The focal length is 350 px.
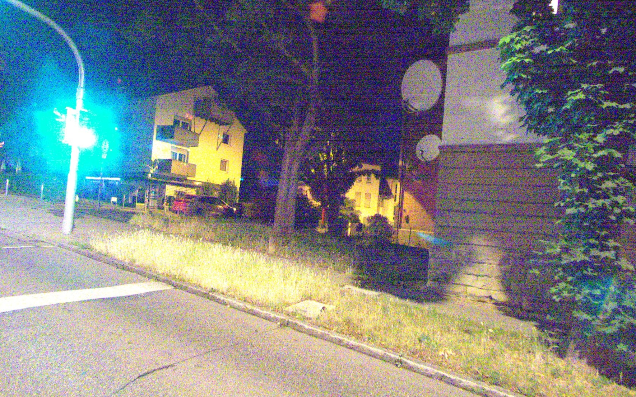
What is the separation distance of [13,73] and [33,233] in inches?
703

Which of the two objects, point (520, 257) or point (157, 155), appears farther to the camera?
point (157, 155)

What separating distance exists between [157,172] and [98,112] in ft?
33.6

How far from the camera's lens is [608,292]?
372cm

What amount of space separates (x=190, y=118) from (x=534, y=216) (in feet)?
101

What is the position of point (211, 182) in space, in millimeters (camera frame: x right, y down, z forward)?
(-9374, -1339, 30894)

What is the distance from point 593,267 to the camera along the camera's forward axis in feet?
13.1

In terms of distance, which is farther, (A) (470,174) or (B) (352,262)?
(B) (352,262)

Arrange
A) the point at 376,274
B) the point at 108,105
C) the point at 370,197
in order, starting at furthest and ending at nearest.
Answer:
the point at 370,197 > the point at 108,105 > the point at 376,274

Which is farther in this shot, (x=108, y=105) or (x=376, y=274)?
(x=108, y=105)

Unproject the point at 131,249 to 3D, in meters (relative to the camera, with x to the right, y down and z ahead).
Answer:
(-3.98, 1.04, 7.43)

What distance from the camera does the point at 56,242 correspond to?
26.5ft

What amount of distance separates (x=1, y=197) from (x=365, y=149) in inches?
793

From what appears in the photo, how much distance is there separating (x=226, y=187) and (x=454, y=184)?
1081 inches

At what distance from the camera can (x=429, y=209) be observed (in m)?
20.2

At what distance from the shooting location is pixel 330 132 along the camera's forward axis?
1323 cm

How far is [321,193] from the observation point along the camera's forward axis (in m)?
22.0

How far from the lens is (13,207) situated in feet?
46.1

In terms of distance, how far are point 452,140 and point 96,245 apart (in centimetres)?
790

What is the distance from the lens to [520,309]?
257 inches

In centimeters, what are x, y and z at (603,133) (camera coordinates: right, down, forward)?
(315, -69, 402)

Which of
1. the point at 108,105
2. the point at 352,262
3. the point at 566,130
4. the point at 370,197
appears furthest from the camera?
the point at 370,197

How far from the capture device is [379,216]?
40.4m
